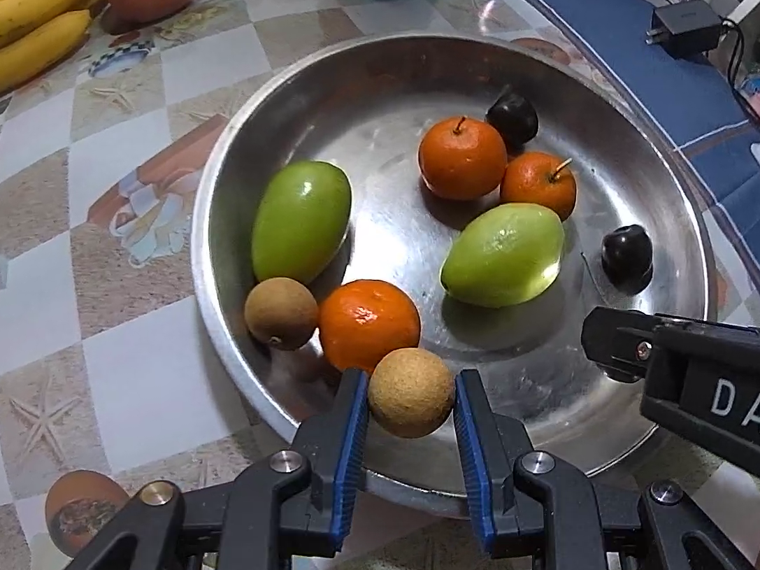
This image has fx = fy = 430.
**Question:** Which is further off, the steel bowl or the tan longan seen at (411, 391)?
**Answer:** steel bowl

**Question:** The charger is how far from the camera in centimetres? Just the number.
**Answer:** 28.8

**Question:** Before the grasp: does the brown longan seen at (280, 312) fit within a 6.5 cm grip aperture?
**Answer:** Yes.

**Question:** Estimate the distance between the camera and the brown longan seen at (280, 312). (Unit: centimetres) Just the number.
**Answer:** 13.7

